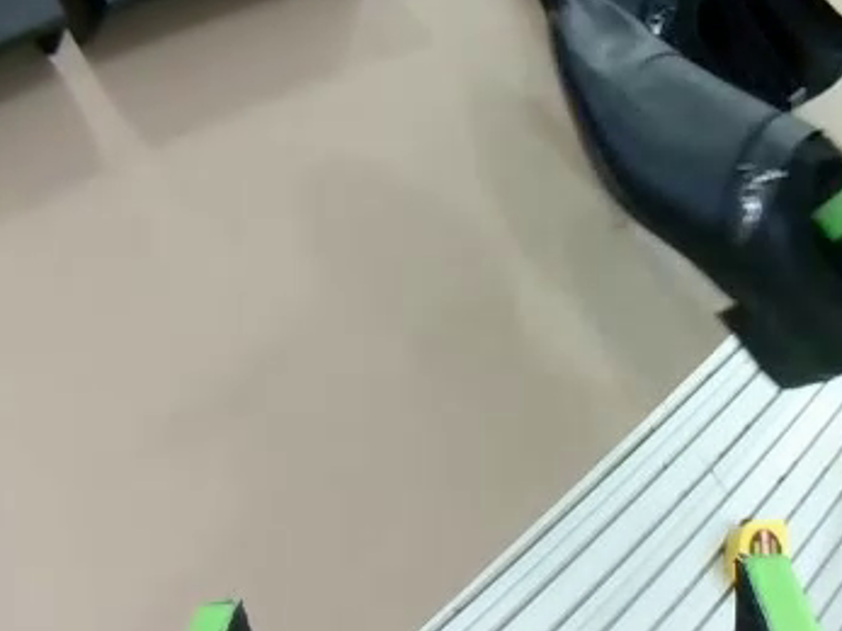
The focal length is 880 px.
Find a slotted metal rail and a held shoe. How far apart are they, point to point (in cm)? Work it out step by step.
Slotted metal rail: pixel (675, 556), depth ≈ 70.8 cm
Held shoe: pixel (712, 178), depth ≈ 45.5 cm
Difference across the image ≈ 26.6 cm
Depth difference = 70.8 - 45.5 = 25.3 cm
Total distance = √(difference across the image² + depth difference²) = √(26.6² + 25.3²) = 36.7 cm
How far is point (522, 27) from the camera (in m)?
0.62
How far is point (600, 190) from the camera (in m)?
0.61
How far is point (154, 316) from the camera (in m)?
0.44
